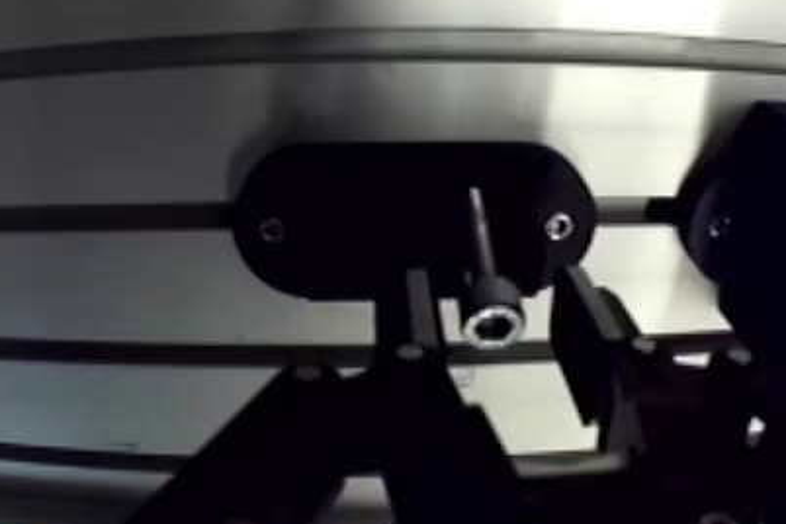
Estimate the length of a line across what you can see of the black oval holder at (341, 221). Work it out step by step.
True span ≈ 10.6 cm
Edge pixels: (229, 223), (597, 218)
Span in pixels = √((597 − 229)² + (223 − 218)²) = 368 px
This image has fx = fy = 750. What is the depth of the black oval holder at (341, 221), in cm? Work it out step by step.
Depth = focal length × true span / span in pixels = 750 × 10.6 / 368 = 21.6 cm
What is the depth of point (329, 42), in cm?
20.6
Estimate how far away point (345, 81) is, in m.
0.205
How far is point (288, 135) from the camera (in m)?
0.211
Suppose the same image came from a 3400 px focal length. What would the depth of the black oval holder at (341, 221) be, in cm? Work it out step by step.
Depth = focal length × true span / span in pixels = 3400 × 10.6 / 368 = 97.9 cm
